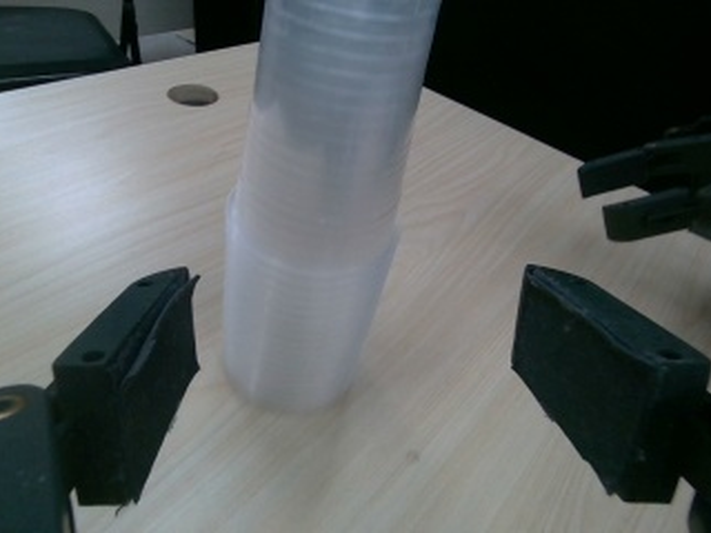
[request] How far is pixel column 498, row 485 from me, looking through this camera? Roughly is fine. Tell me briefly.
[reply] In this image, the depth of pixel column 498, row 485 is roughly 23 centimeters.
